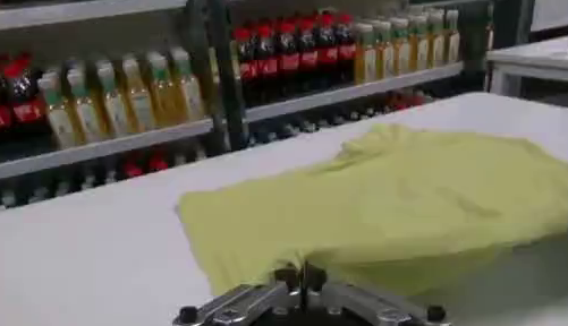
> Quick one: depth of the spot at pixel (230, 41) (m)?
~1.038 m.
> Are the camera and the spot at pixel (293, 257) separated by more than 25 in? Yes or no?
No.
